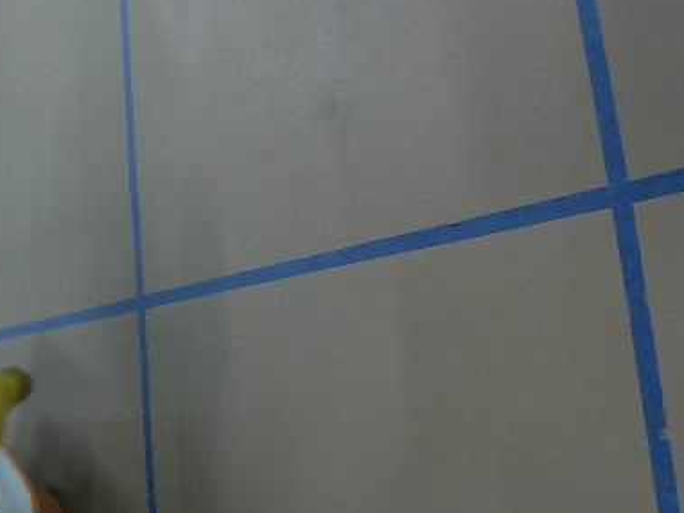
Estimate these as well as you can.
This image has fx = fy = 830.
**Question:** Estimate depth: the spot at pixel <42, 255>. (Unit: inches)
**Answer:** I'd say 30in.

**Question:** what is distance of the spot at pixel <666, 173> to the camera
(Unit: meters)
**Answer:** Close to 0.34m.

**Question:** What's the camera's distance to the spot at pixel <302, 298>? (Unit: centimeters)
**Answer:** About 51cm.

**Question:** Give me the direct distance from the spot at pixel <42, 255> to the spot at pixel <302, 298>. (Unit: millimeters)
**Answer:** Around 349mm, point to point.

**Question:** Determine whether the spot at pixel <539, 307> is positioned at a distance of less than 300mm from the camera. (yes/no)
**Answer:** No.

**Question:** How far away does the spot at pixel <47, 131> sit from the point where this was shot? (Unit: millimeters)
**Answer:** Close to 758mm.

